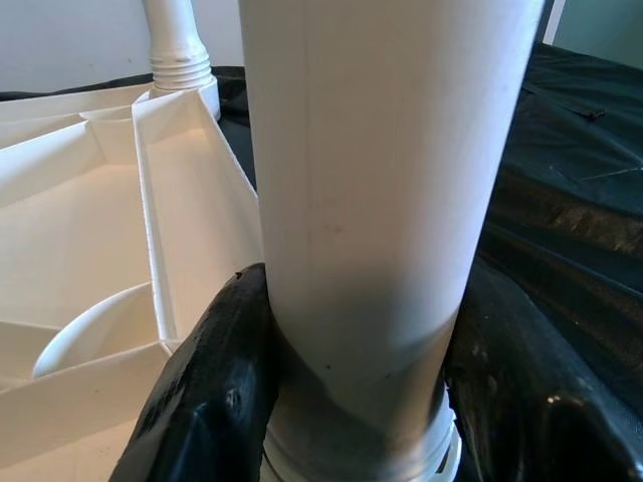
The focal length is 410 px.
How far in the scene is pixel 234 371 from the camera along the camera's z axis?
0.201ft

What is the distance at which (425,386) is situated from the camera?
0.241 ft

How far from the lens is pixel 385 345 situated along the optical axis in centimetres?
6.5

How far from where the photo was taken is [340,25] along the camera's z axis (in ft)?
0.161

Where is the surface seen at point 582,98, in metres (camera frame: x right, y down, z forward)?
(0.255, -0.134, 0.397)

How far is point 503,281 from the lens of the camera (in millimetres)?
71

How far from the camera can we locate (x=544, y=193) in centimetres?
26.1

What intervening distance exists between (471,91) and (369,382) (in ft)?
0.158

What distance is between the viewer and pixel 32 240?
24.1cm

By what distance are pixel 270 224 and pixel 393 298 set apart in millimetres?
22

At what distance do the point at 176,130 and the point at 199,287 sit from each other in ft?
0.683

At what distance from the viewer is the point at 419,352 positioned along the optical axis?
0.068 metres

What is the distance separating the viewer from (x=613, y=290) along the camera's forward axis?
185 mm

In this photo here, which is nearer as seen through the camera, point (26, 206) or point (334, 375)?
point (334, 375)

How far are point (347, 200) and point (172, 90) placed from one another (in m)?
0.355

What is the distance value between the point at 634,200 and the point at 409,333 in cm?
25.9

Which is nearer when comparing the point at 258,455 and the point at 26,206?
the point at 258,455

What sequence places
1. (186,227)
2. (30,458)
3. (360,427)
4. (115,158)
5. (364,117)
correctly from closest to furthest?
(364,117), (360,427), (30,458), (186,227), (115,158)

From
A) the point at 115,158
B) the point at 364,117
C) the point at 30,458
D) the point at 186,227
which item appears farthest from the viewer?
the point at 115,158

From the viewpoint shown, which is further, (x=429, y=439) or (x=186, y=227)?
(x=186, y=227)

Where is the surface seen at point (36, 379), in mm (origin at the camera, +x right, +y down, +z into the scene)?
(-84, 42, 121)

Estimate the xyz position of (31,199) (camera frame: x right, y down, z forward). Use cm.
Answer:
(-20.4, -2.6, 28.6)
